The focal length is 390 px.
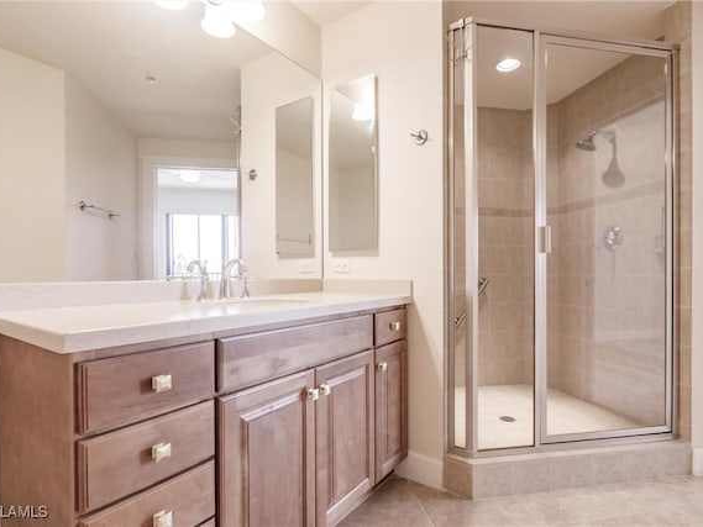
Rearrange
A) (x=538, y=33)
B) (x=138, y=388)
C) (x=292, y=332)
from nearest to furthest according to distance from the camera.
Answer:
(x=138, y=388)
(x=292, y=332)
(x=538, y=33)

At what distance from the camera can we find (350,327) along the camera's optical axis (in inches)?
58.6

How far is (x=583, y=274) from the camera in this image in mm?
2461

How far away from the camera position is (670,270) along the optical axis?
1.99 m

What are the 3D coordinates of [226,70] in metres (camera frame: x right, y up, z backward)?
(-0.57, 0.87, -1.77)

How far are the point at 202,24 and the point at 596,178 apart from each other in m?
2.36

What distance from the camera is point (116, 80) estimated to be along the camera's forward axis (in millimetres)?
1434

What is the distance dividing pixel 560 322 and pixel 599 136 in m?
1.22

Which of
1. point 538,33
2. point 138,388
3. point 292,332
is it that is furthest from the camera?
point 538,33

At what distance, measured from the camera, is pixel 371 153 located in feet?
6.72

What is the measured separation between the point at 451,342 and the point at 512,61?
147 centimetres

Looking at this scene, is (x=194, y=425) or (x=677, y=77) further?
(x=677, y=77)

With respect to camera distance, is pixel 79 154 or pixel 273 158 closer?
pixel 79 154

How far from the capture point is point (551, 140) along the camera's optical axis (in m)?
2.15

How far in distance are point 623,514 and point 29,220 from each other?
2.42 metres

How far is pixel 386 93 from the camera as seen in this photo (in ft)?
6.54

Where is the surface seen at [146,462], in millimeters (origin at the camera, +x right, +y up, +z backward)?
(-441, -429, -842)

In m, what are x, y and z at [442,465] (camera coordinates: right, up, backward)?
(0.42, -0.93, -1.77)

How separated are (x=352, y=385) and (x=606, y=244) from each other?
193 centimetres

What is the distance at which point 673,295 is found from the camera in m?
1.98

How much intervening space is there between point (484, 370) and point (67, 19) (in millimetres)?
2448

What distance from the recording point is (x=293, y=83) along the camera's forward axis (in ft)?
7.00

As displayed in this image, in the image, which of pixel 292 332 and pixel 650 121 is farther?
pixel 650 121
